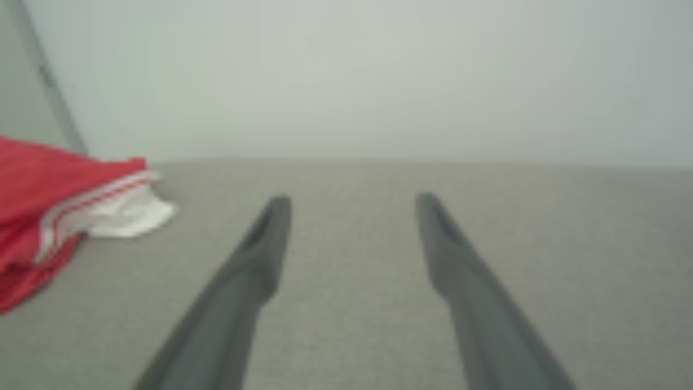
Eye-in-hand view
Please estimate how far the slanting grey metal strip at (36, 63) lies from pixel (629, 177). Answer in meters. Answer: 1.10
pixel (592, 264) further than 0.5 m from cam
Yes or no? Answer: No.
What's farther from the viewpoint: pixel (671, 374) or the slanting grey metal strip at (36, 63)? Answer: slanting grey metal strip at (36, 63)
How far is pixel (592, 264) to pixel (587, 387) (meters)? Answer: 0.13
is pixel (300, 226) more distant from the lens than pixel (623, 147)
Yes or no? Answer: No.
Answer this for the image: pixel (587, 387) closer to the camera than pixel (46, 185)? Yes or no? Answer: Yes.
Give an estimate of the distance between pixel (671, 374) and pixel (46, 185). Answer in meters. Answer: 0.54
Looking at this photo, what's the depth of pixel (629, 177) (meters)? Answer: 0.43
